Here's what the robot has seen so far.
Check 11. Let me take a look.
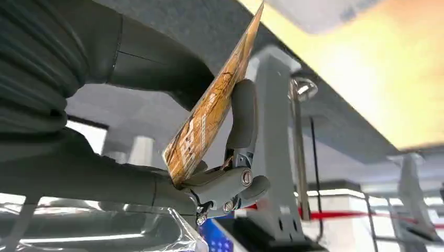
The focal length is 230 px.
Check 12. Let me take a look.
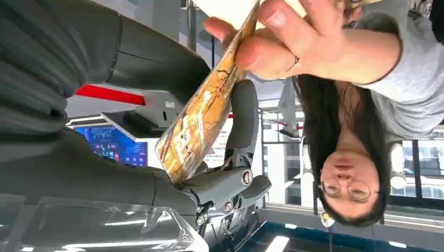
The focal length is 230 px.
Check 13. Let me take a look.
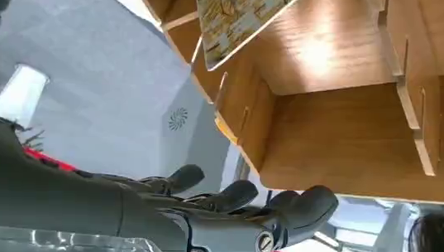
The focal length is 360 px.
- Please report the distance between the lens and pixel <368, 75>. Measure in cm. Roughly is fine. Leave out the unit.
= 20
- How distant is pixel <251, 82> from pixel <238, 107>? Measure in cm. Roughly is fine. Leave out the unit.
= 2
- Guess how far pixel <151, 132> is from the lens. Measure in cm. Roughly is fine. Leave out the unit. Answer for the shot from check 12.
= 101
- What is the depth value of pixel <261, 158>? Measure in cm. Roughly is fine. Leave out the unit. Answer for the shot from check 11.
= 111
